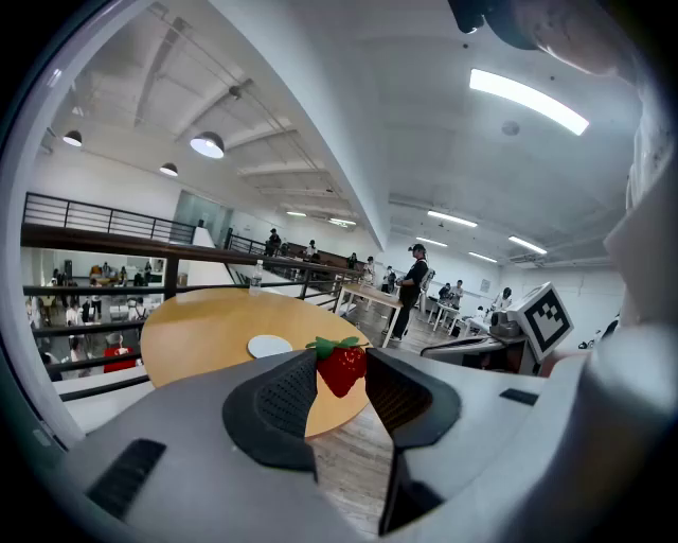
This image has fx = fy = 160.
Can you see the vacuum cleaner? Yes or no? no
